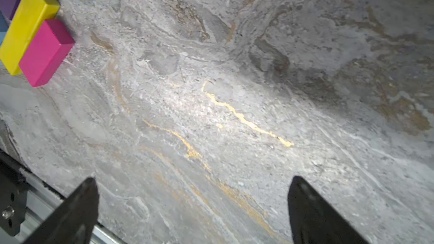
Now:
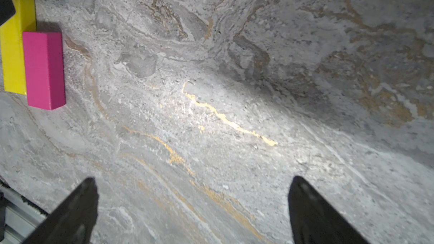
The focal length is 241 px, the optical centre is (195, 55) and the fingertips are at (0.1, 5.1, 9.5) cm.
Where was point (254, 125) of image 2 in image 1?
[271, 126]
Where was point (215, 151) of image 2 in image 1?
[232, 149]
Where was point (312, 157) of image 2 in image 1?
[327, 159]
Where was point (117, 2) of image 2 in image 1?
[143, 2]
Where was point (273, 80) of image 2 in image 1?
[292, 84]
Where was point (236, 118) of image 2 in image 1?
[254, 118]
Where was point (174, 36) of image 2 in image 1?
[197, 37]
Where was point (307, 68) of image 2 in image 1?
[326, 74]
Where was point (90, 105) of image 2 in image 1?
[112, 99]
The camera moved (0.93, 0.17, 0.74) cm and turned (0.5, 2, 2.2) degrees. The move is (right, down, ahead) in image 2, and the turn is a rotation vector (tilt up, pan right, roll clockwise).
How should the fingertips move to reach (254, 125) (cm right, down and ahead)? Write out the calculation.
In image 1: (271, 126)
Lens distortion: small
With the camera's turn undone = (271, 126) rotated by (-0.5, -2, -2.2) degrees = (265, 125)
Shift in x = 265 - 254 = 11 px
Pixels from centre = 265 - 195 = 70 px
Depth = (focal length * move right - pixels from centre * move ahead) / shift = (241 * 0.93 - 70 * 0.74) / 11 = (224.13 - 51.8) / 11 = 172.33 / 11 = 15.7 cm
Right of the camera ~ 3.8 cm
Down from the camera ~ 4.3 cm
From the fingertips = (right, down, depth) - fingertips = (3.8, 4.3, 15.7) - (0.1, 5.1, 9.5) = (3.7, -0.8, 6.2) cm
Between the fingers? no
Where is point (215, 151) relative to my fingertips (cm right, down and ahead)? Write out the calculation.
In image 1: (232, 149)
Lens distortion: small
With the camera's turn undone = (232, 149) rotated by (-0.5, -2, -2.2) degrees = (227, 150)
Shift in x = 227 - 215 = 12 px
Pixels from centre = 227 - 195 = 32 px
Depth = (focal length * move right - pixels from centre * move ahead) / shift = (241 * 0.93 - 32 * 0.74) / 12 = (224.13 - 23.68) / 12 = 200.45 / 12 = 16.7 cm
Right of the camera ~ 1.4 cm
Down from the camera ~ 6.2 cm
From the fingertips = (right, down, depth) - fingertips = (1.4, 6.2, 16.7) - (0.1, 5.1, 9.5) = (1.3, 1.1, 7.2) cm
Between the fingers? no
